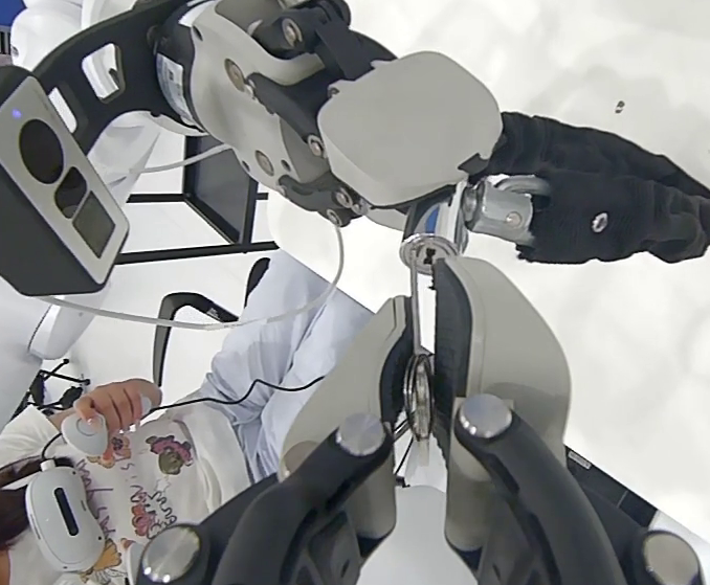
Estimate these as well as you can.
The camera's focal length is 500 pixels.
Are the camera and the point at (215, 497) separated by more than 0.44 m? (Y/N) -> Y.
I need to know which is nearer the camera, the point at (158, 522) or the point at (403, 37). -> point at (403, 37)
is the point at (140, 293) nearer to camera compared to the point at (570, 289)
(Y/N) -> N.
Seen from the camera, which is farther off, the point at (344, 556) or the point at (579, 229)? -> point at (579, 229)
How far is the point at (215, 497) from the point at (158, 522)? Answer in metres. Leave out the unit. -> 0.095
Find the distance between the point at (344, 556) and the point at (140, 293). Answer in metres. Leave out the unit. -> 3.486
Determine the distance from the point at (403, 37) to the point at (579, 229). Answer in metres. Leave out the unit. -> 0.410
